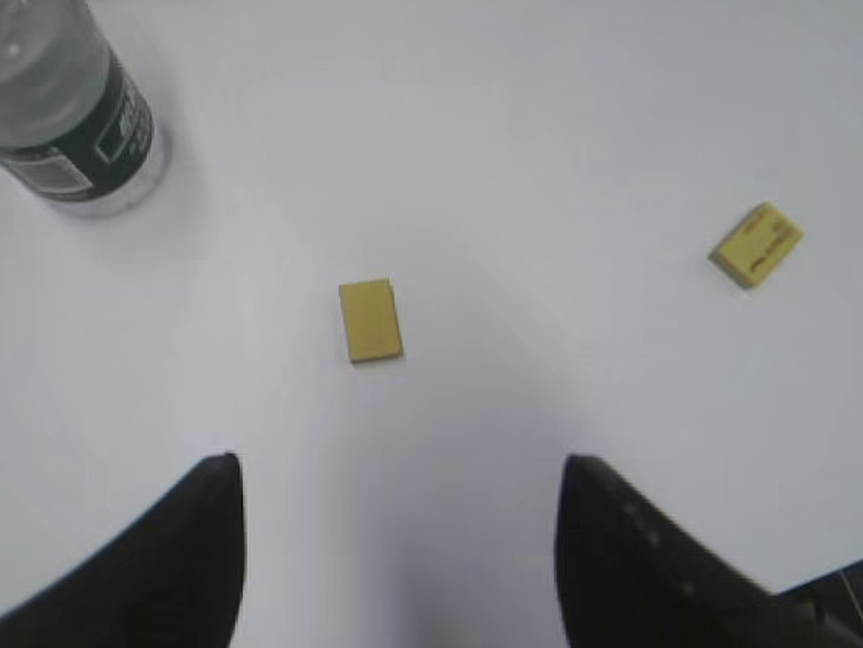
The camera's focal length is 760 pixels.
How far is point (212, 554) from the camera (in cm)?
10.2
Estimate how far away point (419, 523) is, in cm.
30.3
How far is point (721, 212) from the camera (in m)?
0.333
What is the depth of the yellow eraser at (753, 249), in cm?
31.9
